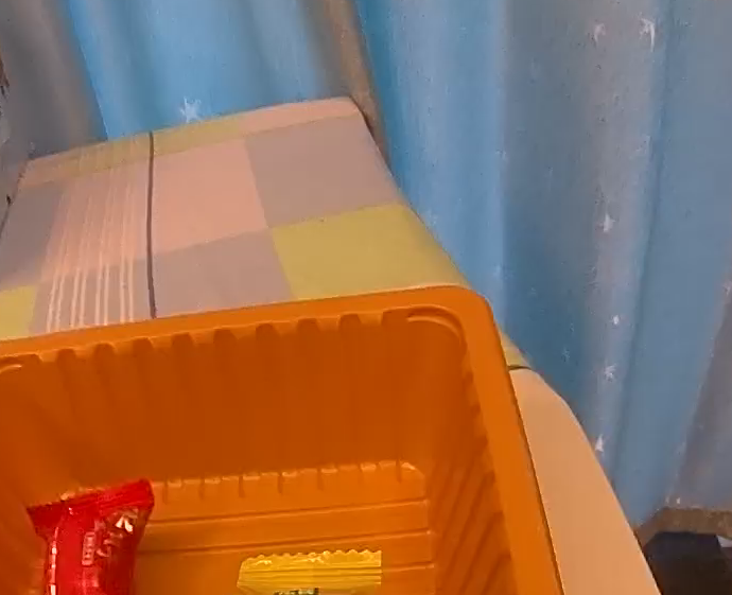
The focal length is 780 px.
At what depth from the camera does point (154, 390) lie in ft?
1.009

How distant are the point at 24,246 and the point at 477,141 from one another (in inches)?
17.95

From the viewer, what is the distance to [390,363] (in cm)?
30.6

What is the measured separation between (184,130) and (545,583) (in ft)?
1.813

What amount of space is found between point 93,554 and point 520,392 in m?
0.196

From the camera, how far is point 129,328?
306mm

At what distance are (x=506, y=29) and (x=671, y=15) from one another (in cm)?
15.5

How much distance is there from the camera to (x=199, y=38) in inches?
29.50

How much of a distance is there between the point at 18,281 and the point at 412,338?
296 millimetres

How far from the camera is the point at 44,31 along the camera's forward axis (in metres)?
0.642

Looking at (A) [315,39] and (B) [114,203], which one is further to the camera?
(A) [315,39]

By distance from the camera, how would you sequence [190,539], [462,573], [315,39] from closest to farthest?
1. [462,573]
2. [190,539]
3. [315,39]

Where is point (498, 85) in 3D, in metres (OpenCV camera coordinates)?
(0.129, -0.209, 0.755)

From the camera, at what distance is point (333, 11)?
2.063 ft

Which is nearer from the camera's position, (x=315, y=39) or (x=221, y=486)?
(x=221, y=486)

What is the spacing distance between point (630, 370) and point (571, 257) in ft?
0.554

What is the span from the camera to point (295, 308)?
1.010ft

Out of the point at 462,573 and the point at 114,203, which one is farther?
the point at 114,203

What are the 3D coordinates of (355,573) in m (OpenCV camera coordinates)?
(-0.002, 0.051, 0.142)

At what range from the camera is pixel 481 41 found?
72.8 cm

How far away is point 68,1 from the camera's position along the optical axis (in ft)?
2.179

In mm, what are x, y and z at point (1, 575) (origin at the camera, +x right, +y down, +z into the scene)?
(-137, 101, 264)

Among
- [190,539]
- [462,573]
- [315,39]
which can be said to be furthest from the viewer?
[315,39]
